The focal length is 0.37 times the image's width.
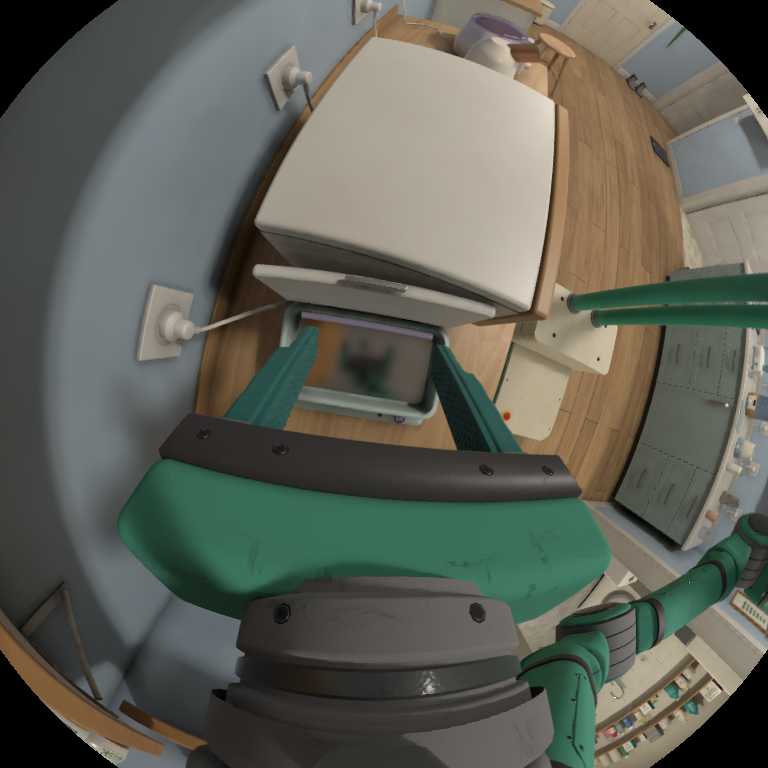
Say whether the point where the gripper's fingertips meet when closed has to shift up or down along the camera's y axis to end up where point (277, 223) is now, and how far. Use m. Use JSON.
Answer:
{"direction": "up", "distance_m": 0.105}

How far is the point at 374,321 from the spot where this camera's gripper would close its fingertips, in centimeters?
16.1

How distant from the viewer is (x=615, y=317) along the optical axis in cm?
74.4

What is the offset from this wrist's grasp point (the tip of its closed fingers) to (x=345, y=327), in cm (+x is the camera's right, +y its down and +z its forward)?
(-4.8, -5.5, 18.2)

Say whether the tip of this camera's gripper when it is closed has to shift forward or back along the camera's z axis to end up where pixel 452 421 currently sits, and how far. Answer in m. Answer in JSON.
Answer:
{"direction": "back", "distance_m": 0.056}

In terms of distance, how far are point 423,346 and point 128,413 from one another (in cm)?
39.8

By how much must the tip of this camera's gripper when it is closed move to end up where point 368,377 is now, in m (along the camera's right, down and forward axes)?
(-0.016, 0.016, 0.194)

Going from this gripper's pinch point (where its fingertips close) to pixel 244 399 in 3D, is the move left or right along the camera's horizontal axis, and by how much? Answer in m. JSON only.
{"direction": "left", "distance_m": 0.050}

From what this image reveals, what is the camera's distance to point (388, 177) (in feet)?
0.626

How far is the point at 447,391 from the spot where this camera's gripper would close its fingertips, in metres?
0.067

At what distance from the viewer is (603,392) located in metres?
1.381

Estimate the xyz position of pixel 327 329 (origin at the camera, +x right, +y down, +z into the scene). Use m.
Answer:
(-0.080, -0.077, 0.387)

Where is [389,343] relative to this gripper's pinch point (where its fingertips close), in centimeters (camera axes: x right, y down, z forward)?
(1.4, -3.2, 19.0)

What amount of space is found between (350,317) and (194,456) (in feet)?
1.026

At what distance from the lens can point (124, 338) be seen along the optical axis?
0.196 m

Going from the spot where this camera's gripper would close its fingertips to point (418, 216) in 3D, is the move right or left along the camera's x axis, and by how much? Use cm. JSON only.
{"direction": "right", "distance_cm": 3.4}

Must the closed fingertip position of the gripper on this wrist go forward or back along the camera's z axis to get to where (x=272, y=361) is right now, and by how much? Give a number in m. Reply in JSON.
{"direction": "back", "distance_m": 0.070}

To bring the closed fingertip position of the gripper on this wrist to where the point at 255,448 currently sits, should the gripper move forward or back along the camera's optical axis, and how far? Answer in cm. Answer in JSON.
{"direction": "back", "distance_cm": 13.8}

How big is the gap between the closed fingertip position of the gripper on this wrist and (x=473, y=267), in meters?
0.105

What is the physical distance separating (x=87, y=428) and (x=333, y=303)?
12.03 inches
